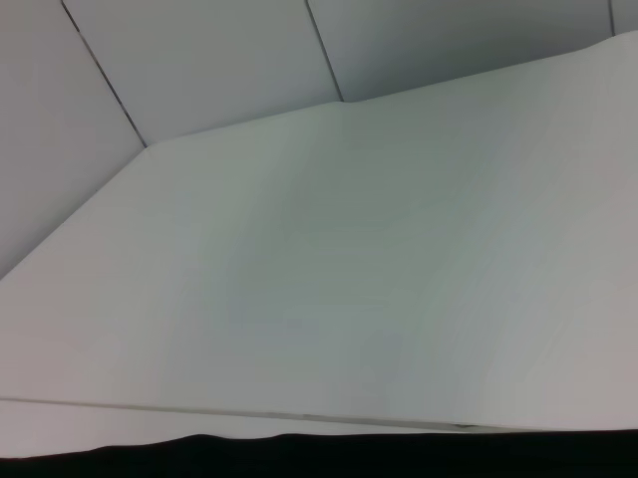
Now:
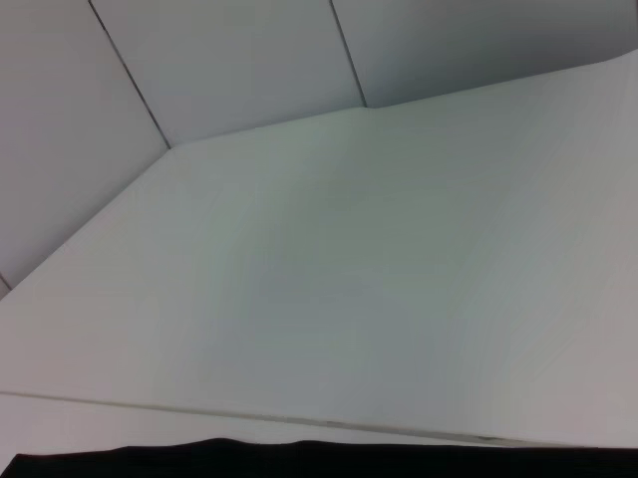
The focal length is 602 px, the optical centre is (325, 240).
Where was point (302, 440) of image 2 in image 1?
[283, 434]
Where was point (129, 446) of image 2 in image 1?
[108, 446]
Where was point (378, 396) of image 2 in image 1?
[357, 387]
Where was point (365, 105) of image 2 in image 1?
[341, 99]
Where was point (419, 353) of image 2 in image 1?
[396, 343]
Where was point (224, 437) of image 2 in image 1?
[205, 433]
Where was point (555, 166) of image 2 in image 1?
[528, 156]
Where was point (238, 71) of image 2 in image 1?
[213, 67]
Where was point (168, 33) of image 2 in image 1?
[141, 30]
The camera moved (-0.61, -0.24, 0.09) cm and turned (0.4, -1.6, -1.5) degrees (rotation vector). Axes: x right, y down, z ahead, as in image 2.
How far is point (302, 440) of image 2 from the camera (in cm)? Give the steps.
In image 1: (283, 434)
Lens distortion: small
Corrected for the turn = (283, 434) rotated by (-0.4, 1.6, 1.5) degrees = (295, 437)
Disparity in x = 295 - 302 = -7 px, too small to triangulate
Estimated depth ≈ 43.4 cm
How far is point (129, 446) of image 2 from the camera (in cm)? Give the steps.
In image 1: (108, 446)
Lens distortion: small
Corrected for the turn = (108, 446) rotated by (-0.4, 1.6, 1.5) degrees = (121, 443)
Disparity in x = 121 - 129 = -8 px, too small to triangulate
Estimated depth ≈ 49.6 cm
